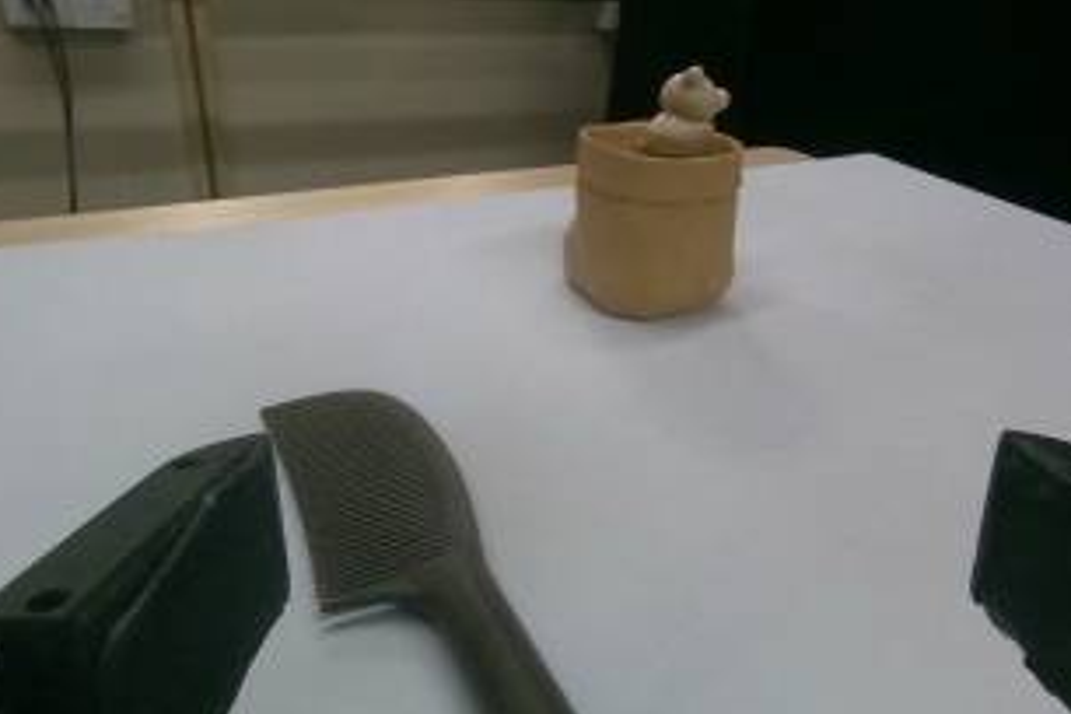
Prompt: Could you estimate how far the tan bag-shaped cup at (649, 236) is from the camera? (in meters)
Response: 0.339 m

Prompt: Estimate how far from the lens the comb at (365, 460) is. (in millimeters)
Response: 252 mm

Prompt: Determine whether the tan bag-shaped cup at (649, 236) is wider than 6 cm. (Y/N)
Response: Y

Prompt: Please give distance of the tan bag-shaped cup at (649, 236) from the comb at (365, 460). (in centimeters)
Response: 16.7 cm

